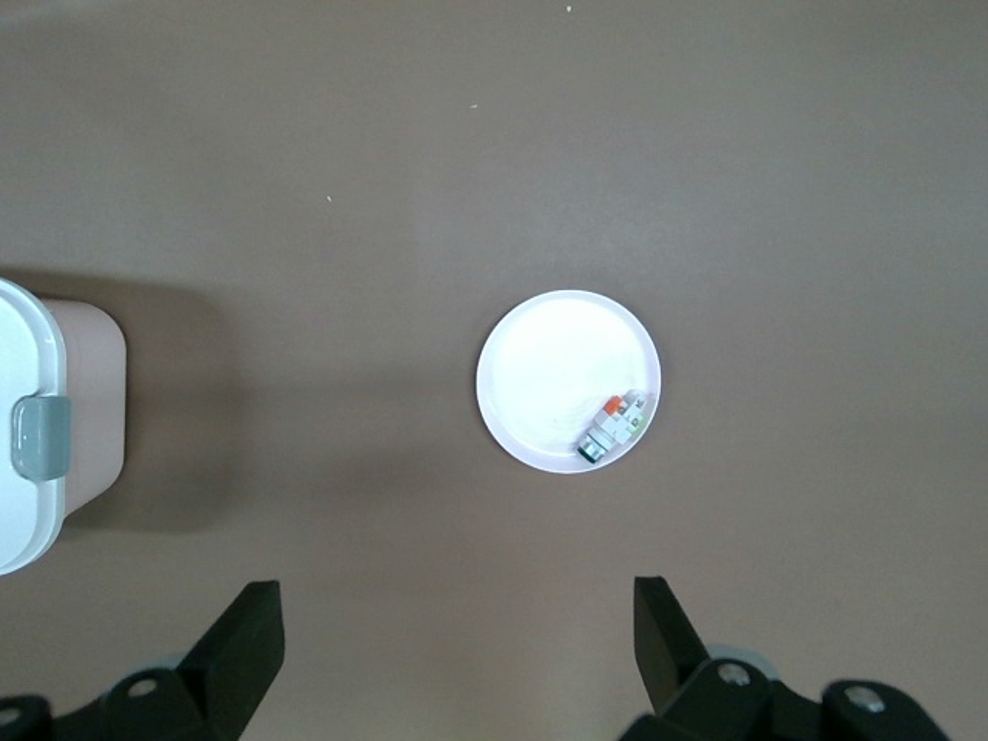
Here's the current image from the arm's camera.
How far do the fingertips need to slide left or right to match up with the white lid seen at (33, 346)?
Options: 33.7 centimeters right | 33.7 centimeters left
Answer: 33.7 centimeters left
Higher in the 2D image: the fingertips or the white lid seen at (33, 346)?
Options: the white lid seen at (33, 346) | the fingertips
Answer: the white lid seen at (33, 346)
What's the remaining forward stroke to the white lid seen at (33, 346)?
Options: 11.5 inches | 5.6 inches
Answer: 11.5 inches
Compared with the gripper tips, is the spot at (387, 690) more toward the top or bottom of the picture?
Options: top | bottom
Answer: bottom
